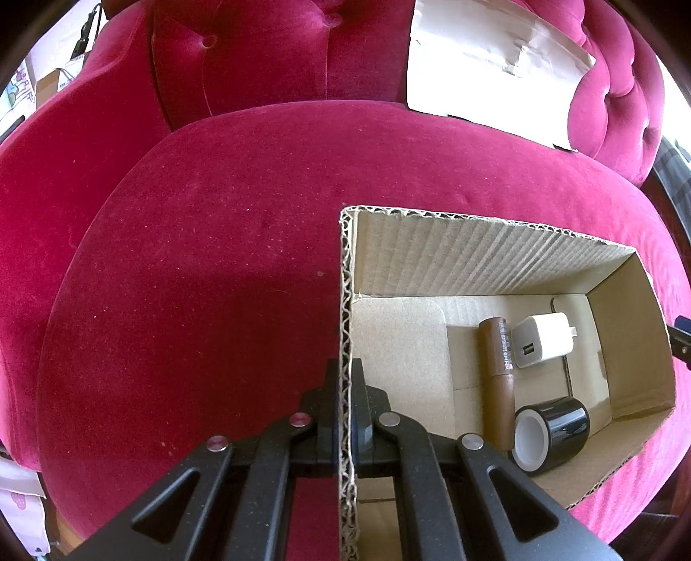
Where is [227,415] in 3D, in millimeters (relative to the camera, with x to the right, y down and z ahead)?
(-81, 85, 156)

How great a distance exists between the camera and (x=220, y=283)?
0.671 feet

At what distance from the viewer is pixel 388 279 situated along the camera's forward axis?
0.530 ft

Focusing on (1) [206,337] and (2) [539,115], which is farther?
(2) [539,115]

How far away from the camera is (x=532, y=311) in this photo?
169 mm

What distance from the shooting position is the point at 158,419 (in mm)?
149

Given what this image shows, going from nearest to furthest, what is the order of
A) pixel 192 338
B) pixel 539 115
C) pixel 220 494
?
pixel 220 494, pixel 192 338, pixel 539 115

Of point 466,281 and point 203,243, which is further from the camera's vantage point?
point 203,243

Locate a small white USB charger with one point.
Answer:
(544,339)

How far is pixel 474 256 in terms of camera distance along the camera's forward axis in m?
0.142

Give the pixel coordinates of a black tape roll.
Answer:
[551,431]

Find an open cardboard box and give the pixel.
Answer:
(345, 276)

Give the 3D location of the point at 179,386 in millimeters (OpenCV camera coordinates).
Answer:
(-126, 71, 164)

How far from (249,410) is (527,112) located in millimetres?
625

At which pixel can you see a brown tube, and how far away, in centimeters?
(496, 380), 13.6 centimeters

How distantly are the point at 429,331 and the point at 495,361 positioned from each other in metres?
0.048

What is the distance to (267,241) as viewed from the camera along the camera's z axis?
0.729 feet

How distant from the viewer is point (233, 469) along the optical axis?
55 millimetres

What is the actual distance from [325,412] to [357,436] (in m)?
0.014

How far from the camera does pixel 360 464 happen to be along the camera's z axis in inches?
2.37

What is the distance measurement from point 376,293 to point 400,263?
0.032 meters
